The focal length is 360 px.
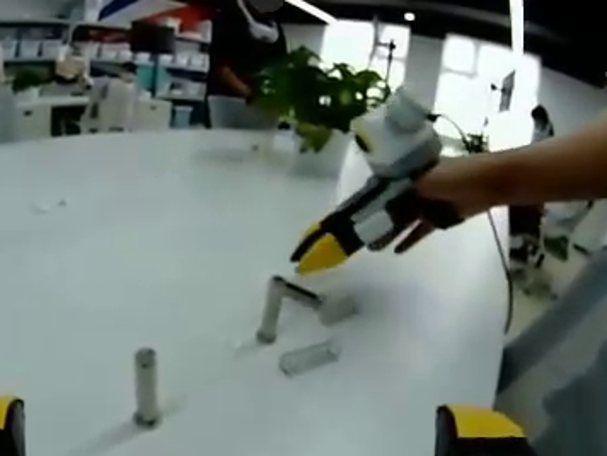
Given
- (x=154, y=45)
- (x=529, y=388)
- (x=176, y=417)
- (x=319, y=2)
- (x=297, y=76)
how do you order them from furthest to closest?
1. (x=319, y=2)
2. (x=154, y=45)
3. (x=297, y=76)
4. (x=529, y=388)
5. (x=176, y=417)

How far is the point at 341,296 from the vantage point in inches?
15.13

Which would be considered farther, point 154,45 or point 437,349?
point 154,45

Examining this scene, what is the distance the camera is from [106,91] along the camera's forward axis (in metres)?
2.359

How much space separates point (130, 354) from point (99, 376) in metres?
0.032

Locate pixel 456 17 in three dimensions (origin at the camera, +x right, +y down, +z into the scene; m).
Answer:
(2.248, -2.863, 4.099)

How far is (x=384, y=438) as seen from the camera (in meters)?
0.213

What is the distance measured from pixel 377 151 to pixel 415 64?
16.761 feet

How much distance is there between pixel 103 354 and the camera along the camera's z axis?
0.224m

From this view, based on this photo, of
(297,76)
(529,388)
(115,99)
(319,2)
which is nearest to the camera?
(529,388)

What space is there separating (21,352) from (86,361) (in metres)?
0.054

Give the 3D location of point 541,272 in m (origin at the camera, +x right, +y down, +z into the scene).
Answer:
(2.355, 0.397, 2.960)

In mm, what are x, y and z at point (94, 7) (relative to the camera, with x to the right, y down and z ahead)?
(-2725, -3136, 3714)

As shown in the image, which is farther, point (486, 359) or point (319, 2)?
point (319, 2)

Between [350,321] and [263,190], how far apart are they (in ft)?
1.384

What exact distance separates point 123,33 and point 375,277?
17.201 feet

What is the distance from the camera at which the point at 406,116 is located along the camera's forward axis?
30.6cm

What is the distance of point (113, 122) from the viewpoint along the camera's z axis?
246.4 cm

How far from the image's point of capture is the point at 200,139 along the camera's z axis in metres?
1.183

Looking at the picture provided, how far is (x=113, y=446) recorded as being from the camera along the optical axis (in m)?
0.158

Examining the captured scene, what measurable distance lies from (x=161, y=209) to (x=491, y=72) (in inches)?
198.61

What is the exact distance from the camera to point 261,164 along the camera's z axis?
36.78 inches
